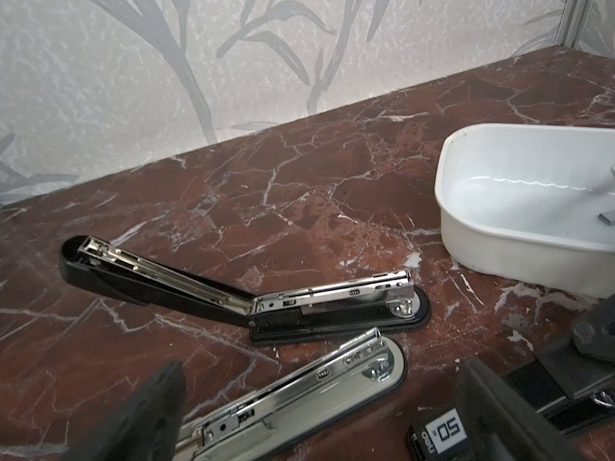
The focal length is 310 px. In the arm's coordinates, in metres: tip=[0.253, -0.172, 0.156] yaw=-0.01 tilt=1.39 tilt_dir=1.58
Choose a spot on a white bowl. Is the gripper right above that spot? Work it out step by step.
White bowl: at (452, 222)
Going straight down, the gripper lands: below the picture
Gap right in the picture ≈ 0.105 m
Gap up in the picture ≈ 0.154 m
Picture right, in the arm's axes = (cos(yaw), sin(yaw)) = (cos(-0.01), sin(-0.01)) = (1.000, -0.010)
Picture up, in the arm's axes = (-sin(yaw), cos(yaw)) = (0.010, 1.000)
Move = gap right × picture right + gap up × picture up = 0.105 × (1.000, -0.010) + 0.154 × (0.010, 1.000) = (0.107, 0.153) m
New position = tip + move = (0.253, -0.172) + (0.107, 0.153) = (0.360, -0.019) m
Distance to move = √(0.107² + 0.153²) = 0.187 m
Lined up (within 0.02 m)? 0.187 ≥ 0.02, so no
